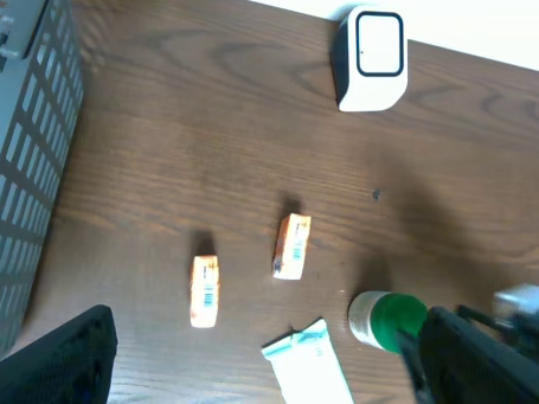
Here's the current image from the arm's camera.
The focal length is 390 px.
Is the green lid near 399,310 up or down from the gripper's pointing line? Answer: down
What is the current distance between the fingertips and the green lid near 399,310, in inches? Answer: 14.3 inches
